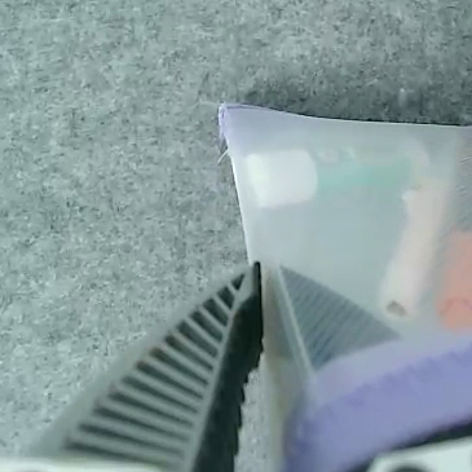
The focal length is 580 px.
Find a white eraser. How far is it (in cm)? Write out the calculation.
Pixel: (281, 175)
Opposite edges: (251, 182), (317, 173)
Span in the image = √((317 − 251)² + (182 − 173)²) = 67 px
Physical span ≈ 2.9 cm
Depth = focal length × physical span ÷ span in the image = 580 × 2.9 ÷ 67 = 25.1 cm
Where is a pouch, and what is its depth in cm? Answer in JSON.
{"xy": [352, 225], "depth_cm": 25.2}
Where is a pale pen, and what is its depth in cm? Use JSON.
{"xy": [411, 251], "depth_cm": 24.8}
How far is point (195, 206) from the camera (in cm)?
27.9
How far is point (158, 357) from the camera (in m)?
0.102
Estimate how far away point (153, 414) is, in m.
0.088
